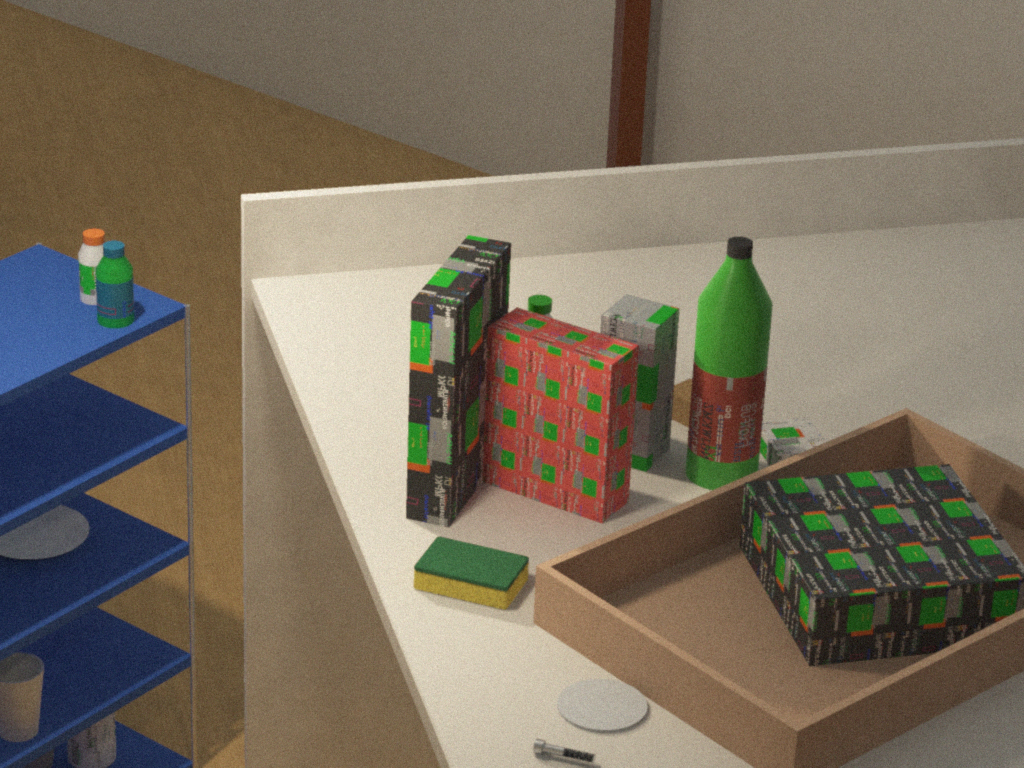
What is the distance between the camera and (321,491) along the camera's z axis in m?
4.209

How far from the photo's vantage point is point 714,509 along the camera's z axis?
3412 mm

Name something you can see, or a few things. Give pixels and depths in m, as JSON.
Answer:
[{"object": "box", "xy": [878, 562], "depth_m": 3.259}, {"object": "bolt", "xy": [561, 751], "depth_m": 3.058}]

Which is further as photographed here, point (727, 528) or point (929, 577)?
point (727, 528)

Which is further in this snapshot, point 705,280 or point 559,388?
point 705,280

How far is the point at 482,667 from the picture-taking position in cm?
320.8

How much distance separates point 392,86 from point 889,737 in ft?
12.590

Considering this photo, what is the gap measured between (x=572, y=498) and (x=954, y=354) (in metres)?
0.677

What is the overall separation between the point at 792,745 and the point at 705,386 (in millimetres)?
624

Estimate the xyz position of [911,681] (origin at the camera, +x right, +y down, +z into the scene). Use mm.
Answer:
(417, 311, 3099)

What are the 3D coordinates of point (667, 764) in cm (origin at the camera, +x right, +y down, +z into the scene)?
(16.1, 39.3, 306.2)

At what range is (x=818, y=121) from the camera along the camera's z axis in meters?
6.030

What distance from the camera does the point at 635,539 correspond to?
333.6 centimetres

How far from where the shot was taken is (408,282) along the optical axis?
158.73 inches

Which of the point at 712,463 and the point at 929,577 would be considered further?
the point at 712,463

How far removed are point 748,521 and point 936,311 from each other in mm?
729

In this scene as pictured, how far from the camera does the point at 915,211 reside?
13.915 ft

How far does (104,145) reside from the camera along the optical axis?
22.019 ft
